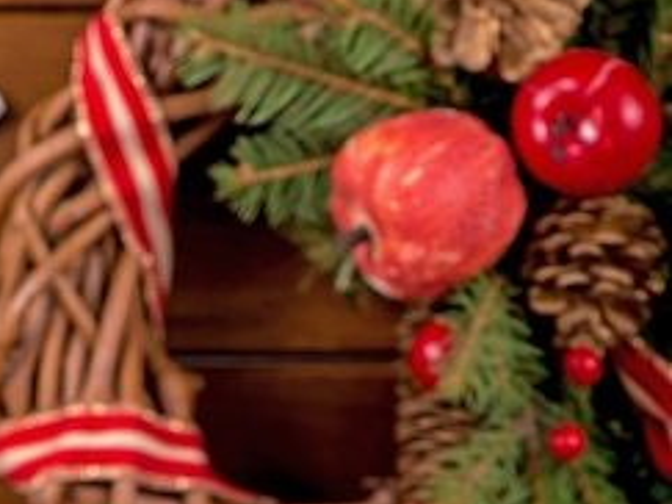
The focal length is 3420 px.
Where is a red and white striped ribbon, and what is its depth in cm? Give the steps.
Pixel: (128, 148)
Edge pixels: (95, 18), (164, 319)
Size in pixels = √((164 − 95)² + (319 − 18)²) = 309 px
Real size ≈ 8.7 cm
Distance from the camera = focal length × real size ÷ size in pixels = 3420 × 8.7 ÷ 309 = 96.3 cm
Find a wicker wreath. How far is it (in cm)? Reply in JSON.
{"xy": [123, 364], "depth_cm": 97.2}
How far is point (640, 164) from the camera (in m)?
0.91
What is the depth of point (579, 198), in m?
0.92
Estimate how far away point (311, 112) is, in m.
0.94
